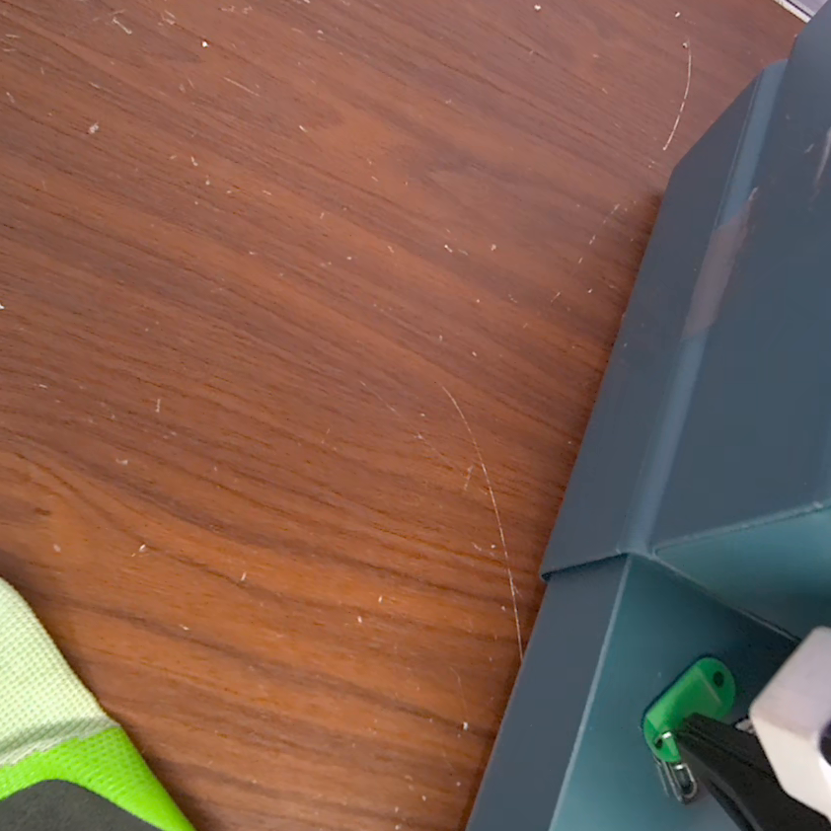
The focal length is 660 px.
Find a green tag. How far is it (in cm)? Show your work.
Position in the image: (705, 687)
Edge pixels: (650, 748), (728, 670)
Apparent size = √((728 − 650)² + (748 − 670)²) = 110 px
Real size ≈ 4.6 cm
Distance = focal length × real size / apparent size = 660 × 4.6 / 110 = 27.6 cm
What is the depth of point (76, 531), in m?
0.214
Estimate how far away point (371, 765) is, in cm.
23.2
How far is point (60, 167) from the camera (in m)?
0.234
